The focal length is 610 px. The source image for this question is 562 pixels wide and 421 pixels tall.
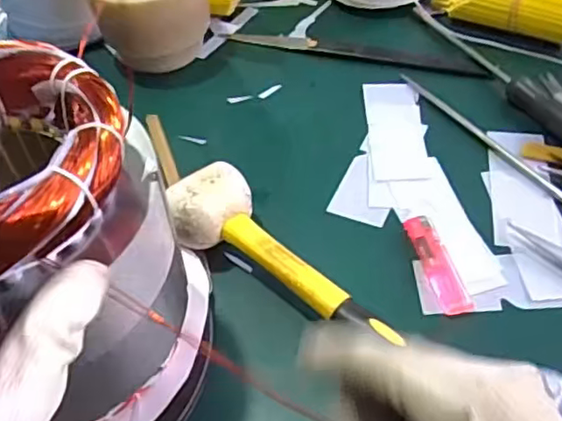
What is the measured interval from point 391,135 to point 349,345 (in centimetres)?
31.6

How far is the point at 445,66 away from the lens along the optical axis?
0.564 meters

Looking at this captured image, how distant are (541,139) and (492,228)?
10.8cm

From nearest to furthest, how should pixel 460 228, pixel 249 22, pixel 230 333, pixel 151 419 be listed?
pixel 151 419 < pixel 230 333 < pixel 460 228 < pixel 249 22

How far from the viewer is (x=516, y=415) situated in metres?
0.179

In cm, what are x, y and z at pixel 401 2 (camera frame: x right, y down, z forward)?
(11.9, -20.6, 60.3)

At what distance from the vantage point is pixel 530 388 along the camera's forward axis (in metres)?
0.185

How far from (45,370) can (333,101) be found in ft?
1.309

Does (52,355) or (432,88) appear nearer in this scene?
(52,355)

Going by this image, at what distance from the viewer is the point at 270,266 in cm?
39.4

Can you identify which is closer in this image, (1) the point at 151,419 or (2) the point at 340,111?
(1) the point at 151,419

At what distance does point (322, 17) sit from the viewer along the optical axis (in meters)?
0.645

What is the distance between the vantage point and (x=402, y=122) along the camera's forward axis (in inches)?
20.49

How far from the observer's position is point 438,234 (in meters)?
0.438

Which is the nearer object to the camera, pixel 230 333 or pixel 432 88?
pixel 230 333

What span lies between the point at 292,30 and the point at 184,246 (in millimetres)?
303

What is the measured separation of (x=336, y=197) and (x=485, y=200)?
4.38 inches

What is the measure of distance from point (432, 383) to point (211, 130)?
1.238 ft

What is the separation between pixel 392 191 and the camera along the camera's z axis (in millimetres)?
471

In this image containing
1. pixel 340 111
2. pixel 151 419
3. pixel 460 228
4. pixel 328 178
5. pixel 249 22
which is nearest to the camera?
pixel 151 419

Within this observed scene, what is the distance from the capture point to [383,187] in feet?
1.557

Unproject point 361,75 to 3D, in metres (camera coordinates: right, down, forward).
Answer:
(0.074, -0.124, 0.562)

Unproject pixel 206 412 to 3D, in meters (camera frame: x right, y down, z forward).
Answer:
(-0.045, 0.122, 0.368)
